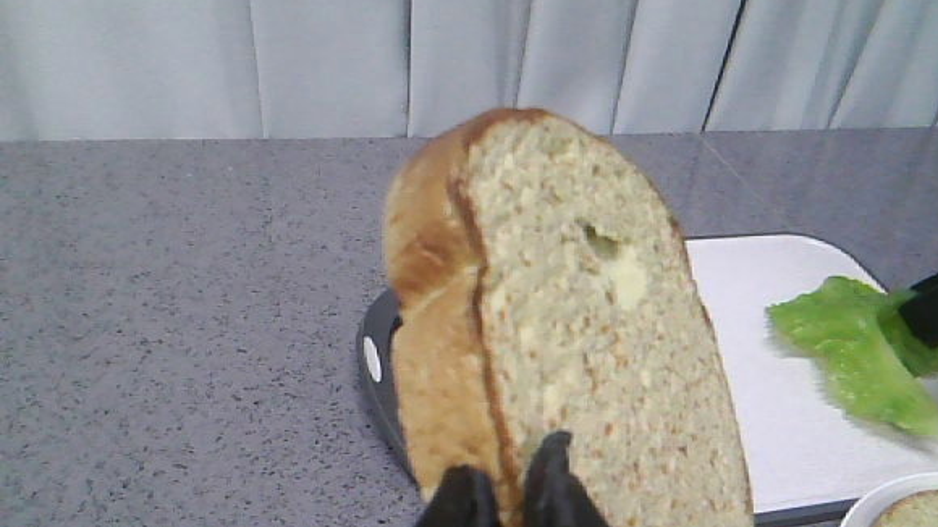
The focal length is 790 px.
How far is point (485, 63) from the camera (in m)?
0.651
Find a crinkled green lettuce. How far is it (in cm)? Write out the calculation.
Position in the image: (846, 322)
Endpoints: (835, 400), (909, 330)
Span in the image = √((909 - 835)² + (400 - 330)²) = 102 px
Physical span ≈ 6.0 cm
Distance from the camera = focal length × physical span / span in the image = 790 × 6.0 / 102 = 46.5 cm
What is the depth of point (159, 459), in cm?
37.8
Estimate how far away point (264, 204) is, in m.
0.564
